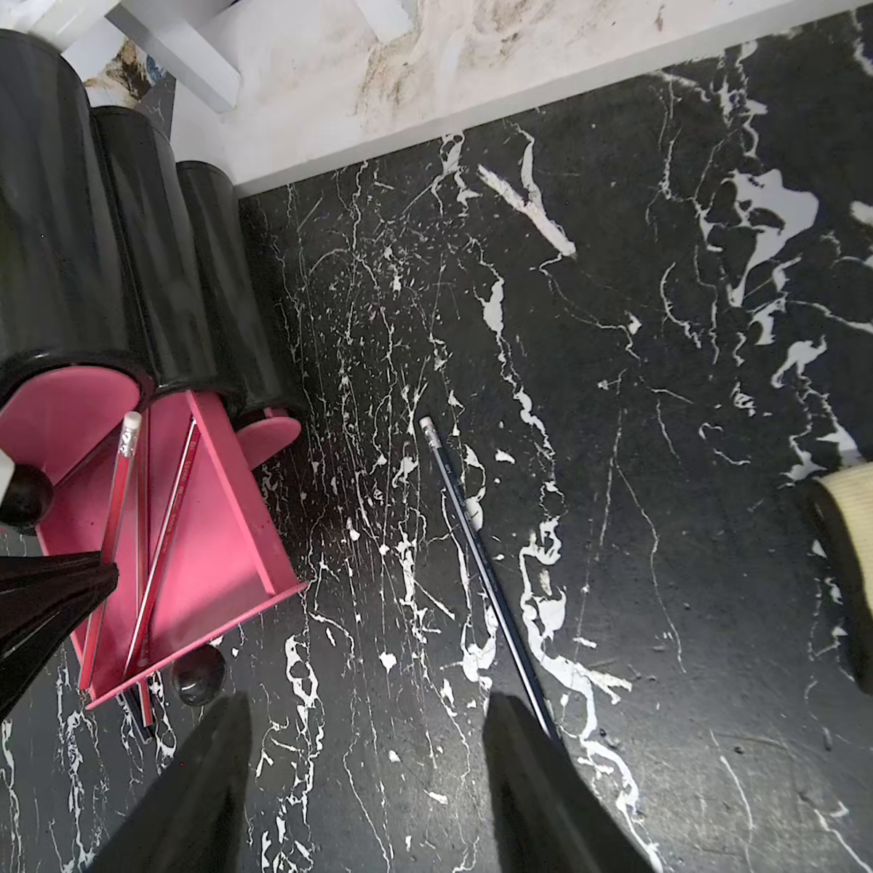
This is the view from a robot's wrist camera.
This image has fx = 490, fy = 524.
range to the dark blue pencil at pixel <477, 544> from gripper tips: 0.183 metres.
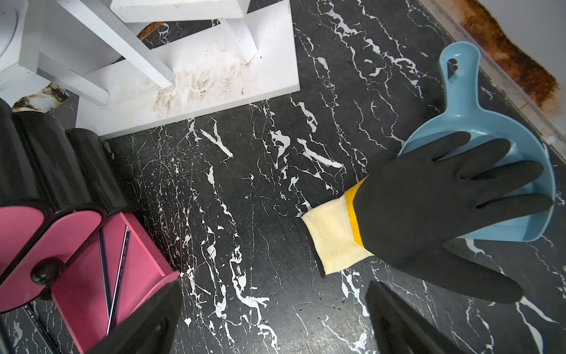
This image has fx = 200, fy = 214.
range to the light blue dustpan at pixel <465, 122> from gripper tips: 0.277 metres.
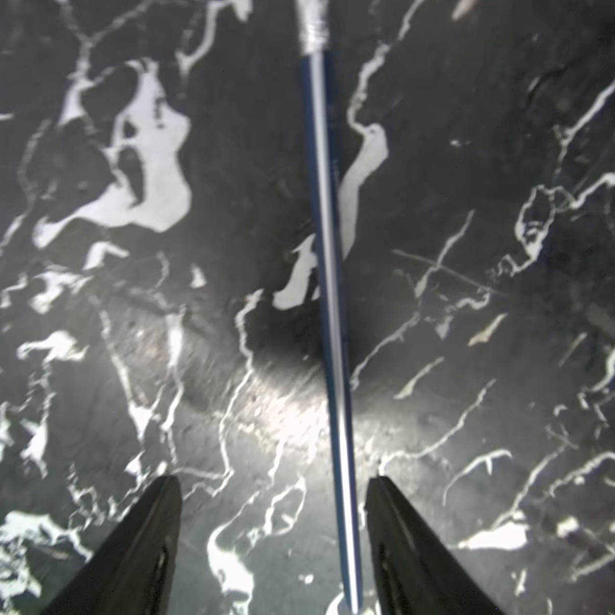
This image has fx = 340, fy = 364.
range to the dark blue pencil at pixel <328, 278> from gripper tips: 0.058 metres.
